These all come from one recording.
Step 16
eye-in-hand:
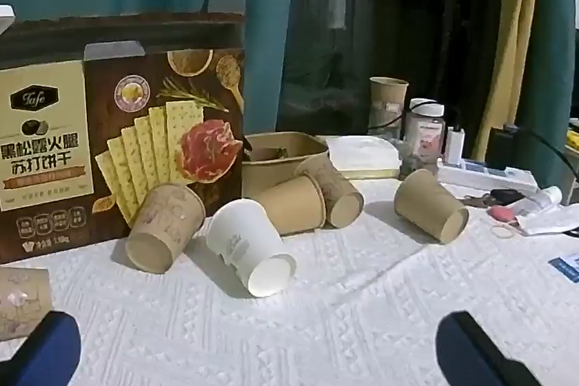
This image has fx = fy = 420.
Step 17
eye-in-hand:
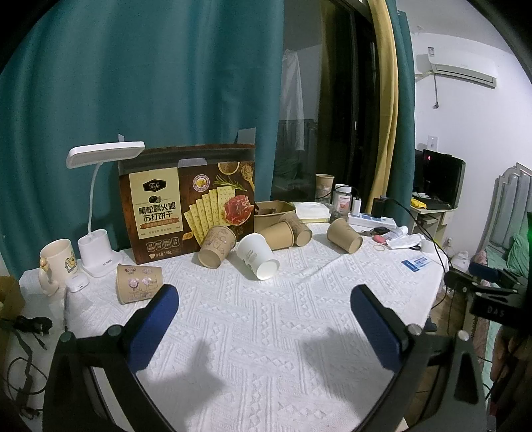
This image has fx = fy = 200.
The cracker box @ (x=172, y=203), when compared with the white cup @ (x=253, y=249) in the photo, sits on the left.
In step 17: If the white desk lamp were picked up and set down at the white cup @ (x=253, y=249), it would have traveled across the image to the right.
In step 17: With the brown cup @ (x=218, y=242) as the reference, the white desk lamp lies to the left in the picture.
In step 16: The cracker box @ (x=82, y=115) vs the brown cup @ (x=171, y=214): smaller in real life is the brown cup.
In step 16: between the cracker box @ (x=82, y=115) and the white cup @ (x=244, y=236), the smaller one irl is the white cup.
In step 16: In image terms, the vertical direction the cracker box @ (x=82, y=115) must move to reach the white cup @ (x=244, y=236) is down.
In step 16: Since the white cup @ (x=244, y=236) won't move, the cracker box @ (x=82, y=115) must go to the right in the image to meet it.
